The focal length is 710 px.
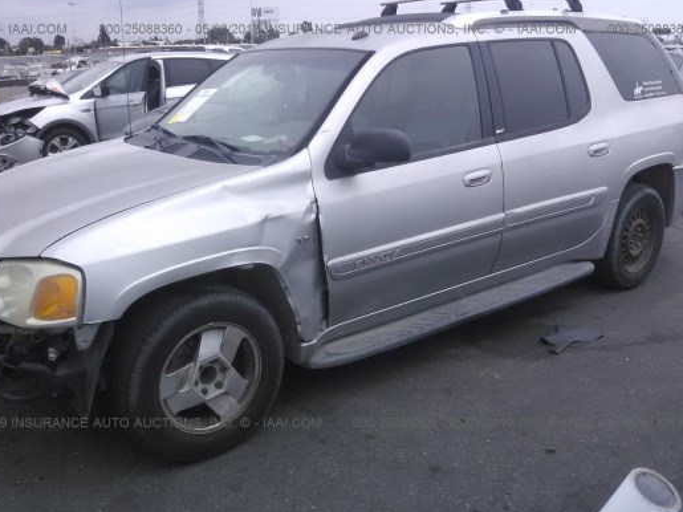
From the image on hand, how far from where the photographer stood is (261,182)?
3146 millimetres

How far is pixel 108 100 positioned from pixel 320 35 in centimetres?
666

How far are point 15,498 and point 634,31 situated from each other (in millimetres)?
4887

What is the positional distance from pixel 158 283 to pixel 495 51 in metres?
2.48

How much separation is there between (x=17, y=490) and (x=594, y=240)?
3684mm

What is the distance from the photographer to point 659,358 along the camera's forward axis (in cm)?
414

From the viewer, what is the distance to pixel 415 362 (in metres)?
4.06

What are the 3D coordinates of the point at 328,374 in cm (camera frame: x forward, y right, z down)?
(394, -7, 66)

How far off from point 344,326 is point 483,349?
1.13m

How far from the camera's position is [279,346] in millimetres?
3228

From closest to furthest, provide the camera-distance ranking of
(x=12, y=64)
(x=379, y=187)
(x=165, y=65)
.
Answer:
(x=379, y=187) < (x=165, y=65) < (x=12, y=64)

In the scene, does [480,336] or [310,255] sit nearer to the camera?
[310,255]

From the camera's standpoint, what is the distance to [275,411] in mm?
3550

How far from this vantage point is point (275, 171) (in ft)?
10.5

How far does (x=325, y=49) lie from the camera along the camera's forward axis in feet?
12.7

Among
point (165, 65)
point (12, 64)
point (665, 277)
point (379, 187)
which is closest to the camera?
point (379, 187)

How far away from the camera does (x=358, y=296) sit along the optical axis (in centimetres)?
349

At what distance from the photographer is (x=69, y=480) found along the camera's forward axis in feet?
9.87

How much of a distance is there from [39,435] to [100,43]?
68.7 feet

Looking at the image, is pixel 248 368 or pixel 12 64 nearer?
pixel 248 368

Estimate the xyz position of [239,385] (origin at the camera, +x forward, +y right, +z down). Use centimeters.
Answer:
(317, -46, 58)

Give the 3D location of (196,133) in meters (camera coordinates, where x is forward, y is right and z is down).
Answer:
(3.87, -0.79, -0.67)

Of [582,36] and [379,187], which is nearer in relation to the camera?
[379,187]
